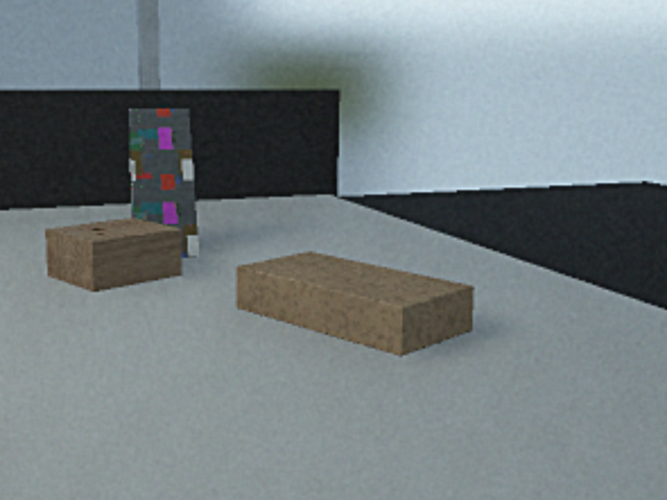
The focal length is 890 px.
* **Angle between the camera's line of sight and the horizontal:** 12°
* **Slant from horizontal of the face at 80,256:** 90°
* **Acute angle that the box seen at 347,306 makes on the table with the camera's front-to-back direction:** 48°
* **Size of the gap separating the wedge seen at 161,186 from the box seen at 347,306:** 0.14 m
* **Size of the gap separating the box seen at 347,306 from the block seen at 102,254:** 0.10 m
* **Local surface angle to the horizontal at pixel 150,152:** 59°
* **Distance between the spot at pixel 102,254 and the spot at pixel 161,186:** 0.15 m
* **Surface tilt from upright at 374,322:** 0°
